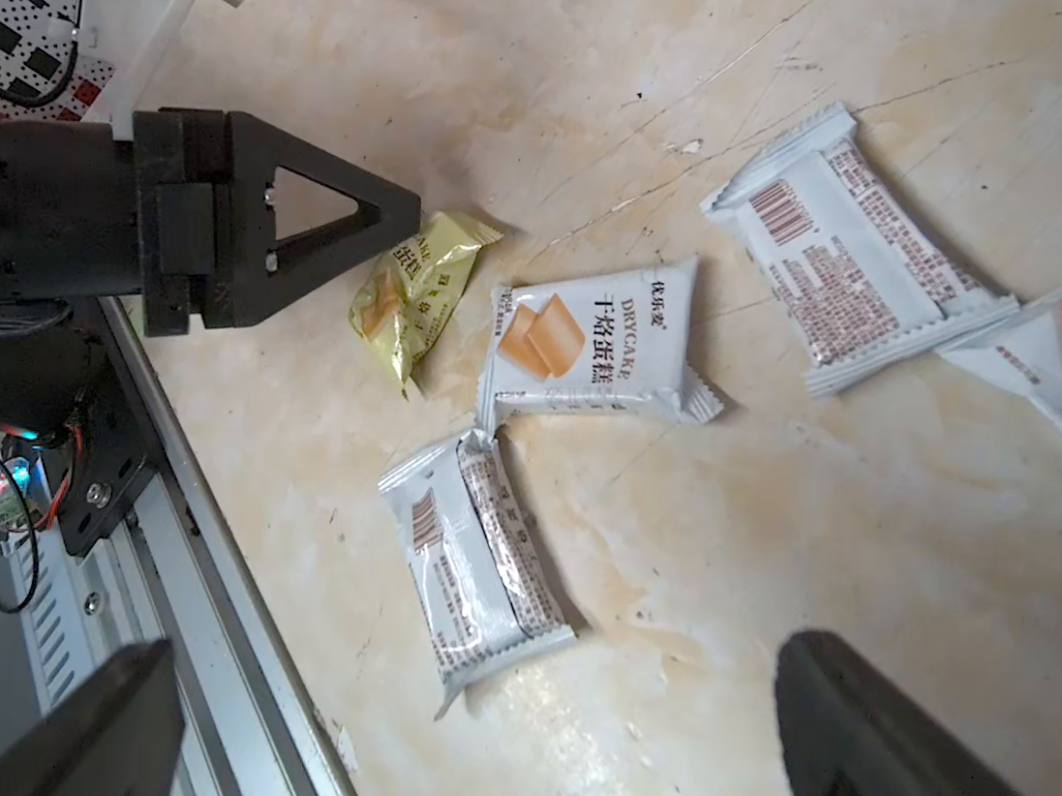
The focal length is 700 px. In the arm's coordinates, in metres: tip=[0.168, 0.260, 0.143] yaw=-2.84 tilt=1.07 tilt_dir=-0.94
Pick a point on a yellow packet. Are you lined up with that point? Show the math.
Yellow packet: at (411, 293)
Spot straight below the gripper: (716, 710)
Gap right in the image ≈ -0.101 m
Gap up in the image ≈ 0.149 m
Image right, in the arm's axes = (cos(yaw), sin(yaw)) = (cos(-2.84), sin(-2.84)) = (-0.955, -0.297)
Image up, in the arm's axes = (-sin(yaw), cos(yaw)) = (0.297, -0.955)
Move = gap right × image right + gap up × image up = -0.101 × (-0.955, -0.297) + 0.149 × (0.297, -0.955) = (0.141, -0.112) m
Goal = tip + move = (0.168, 0.260) + (0.141, -0.112) = (0.309, 0.148) m
Length of the move = √(0.141² + (-0.112)²) = 0.180 m
Lined up (within 0.02 m)? 0.180 ≥ 0.02, so no
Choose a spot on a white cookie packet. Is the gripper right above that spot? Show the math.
White cookie packet: at (872, 293)
Spot straight below the gripper: (716, 710)
Gap right in the image ≈ 0.066 m
Gap up in the image ≈ 0.097 m
Image right, in the arm's axes = (cos(yaw), sin(yaw)) = (cos(-2.84), sin(-2.84)) = (-0.955, -0.297)
Image up, in the arm's axes = (-sin(yaw), cos(yaw)) = (0.297, -0.955)
Move = gap right × image right + gap up × image up = 0.066 × (-0.955, -0.297) + 0.097 × (0.297, -0.955) = (-0.034, -0.112) m
Goal = tip + move = (0.168, 0.260) + (-0.034, -0.112) = (0.134, 0.148) m
Length of the move = √((-0.034)² + (-0.112)²) = 0.117 m
Lined up (within 0.02 m)? 0.117 ≥ 0.02, so no
